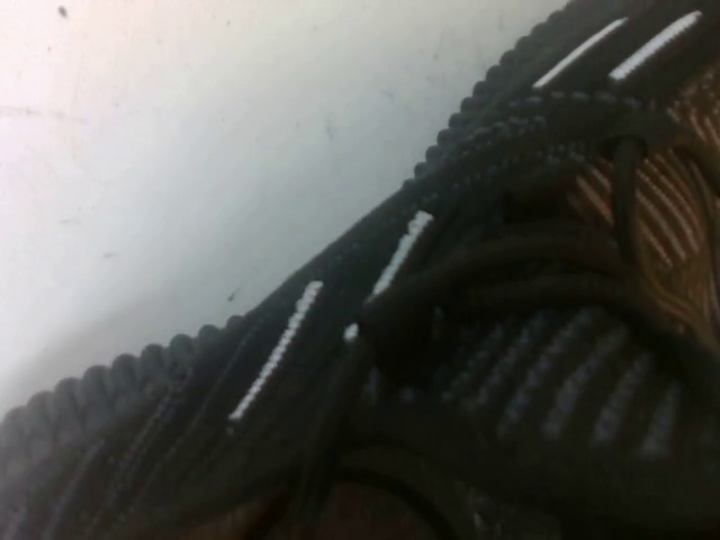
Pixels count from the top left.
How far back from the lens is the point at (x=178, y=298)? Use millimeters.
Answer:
roughly 161mm
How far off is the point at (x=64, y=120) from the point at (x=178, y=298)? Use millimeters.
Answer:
roughly 46mm
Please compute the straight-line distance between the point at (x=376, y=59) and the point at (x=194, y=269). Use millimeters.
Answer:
roughly 66mm
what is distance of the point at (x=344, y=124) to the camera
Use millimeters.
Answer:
roughly 163mm
